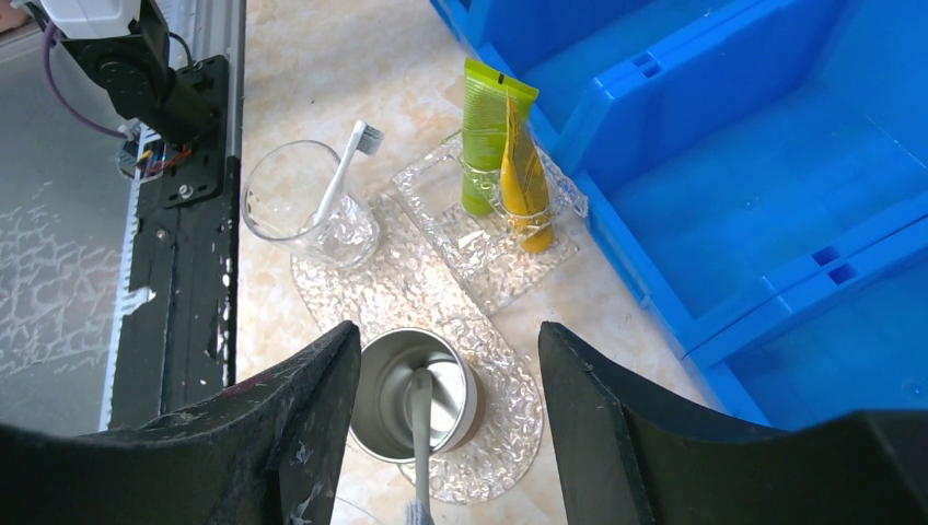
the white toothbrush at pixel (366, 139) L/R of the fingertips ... left
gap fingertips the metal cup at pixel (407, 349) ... 167 mm
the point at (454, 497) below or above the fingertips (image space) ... below
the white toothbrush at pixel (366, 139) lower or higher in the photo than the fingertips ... higher
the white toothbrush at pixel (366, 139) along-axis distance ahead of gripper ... 148 mm
